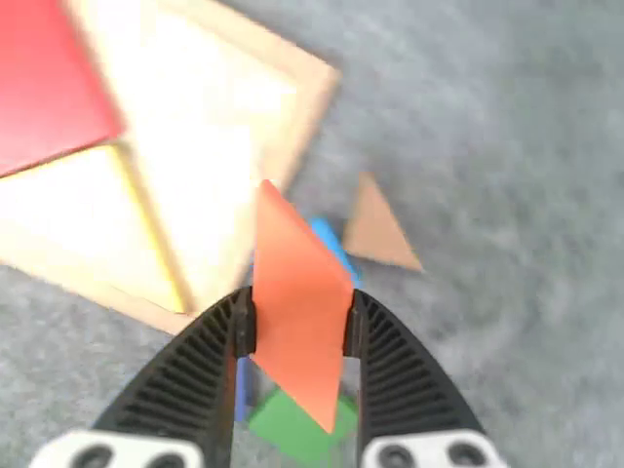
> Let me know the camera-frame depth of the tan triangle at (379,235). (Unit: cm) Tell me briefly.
18.3 cm, roughly.
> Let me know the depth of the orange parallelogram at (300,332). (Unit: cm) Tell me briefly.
12.3 cm, roughly.
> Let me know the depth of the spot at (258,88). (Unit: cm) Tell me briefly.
17.0 cm, roughly.
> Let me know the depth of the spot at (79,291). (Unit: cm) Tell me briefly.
17.6 cm, roughly.
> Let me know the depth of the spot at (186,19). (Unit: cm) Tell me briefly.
16.3 cm, roughly.
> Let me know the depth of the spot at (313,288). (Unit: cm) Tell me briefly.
11.6 cm, roughly.
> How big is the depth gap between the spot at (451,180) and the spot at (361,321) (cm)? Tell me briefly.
Something like 7.2 cm.
